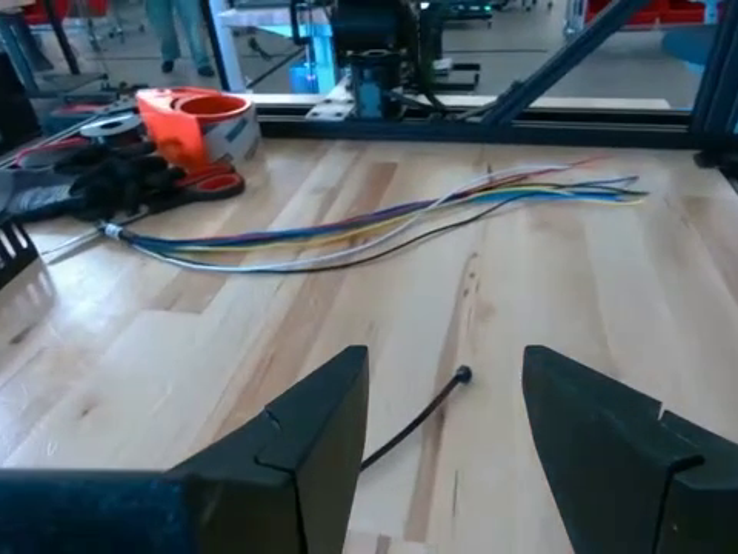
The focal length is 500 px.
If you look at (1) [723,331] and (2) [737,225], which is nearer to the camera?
(1) [723,331]

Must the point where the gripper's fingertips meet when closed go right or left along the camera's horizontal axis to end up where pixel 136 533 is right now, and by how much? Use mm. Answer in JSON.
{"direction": "left", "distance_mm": 33}

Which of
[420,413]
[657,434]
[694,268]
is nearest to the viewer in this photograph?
[657,434]

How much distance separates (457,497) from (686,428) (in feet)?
0.587

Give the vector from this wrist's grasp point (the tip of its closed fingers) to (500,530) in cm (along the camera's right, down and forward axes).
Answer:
(4.1, 8.9, 10.2)

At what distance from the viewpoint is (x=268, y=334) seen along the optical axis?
32.6 cm

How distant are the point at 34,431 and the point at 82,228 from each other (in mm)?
244

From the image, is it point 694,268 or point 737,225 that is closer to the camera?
point 694,268

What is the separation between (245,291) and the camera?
1.204ft

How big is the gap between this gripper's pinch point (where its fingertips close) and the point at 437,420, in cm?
16.3

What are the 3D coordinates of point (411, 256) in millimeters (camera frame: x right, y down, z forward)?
(34, -16, 389)

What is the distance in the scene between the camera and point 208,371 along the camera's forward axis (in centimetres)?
30.4

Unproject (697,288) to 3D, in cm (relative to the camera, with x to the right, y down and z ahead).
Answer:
(22.7, 0.8, 33.0)

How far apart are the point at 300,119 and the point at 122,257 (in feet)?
0.945

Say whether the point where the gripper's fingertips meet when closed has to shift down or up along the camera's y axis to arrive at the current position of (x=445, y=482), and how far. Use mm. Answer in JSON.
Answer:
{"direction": "down", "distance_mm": 76}

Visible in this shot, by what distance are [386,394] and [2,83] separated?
4327 millimetres

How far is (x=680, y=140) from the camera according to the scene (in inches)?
19.93

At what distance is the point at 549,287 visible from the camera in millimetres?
344

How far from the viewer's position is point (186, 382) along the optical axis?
297mm

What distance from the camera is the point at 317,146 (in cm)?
59.1

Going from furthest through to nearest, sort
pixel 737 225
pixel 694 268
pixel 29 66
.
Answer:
1. pixel 29 66
2. pixel 737 225
3. pixel 694 268

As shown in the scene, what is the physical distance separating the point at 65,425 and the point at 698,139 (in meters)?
0.598

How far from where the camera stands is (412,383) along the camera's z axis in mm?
282

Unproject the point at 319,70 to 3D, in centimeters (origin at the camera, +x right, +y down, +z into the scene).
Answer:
(-20.9, -87.8, 213.2)

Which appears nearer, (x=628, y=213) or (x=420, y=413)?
(x=420, y=413)

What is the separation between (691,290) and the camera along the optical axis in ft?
1.078

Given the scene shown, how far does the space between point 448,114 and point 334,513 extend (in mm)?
567
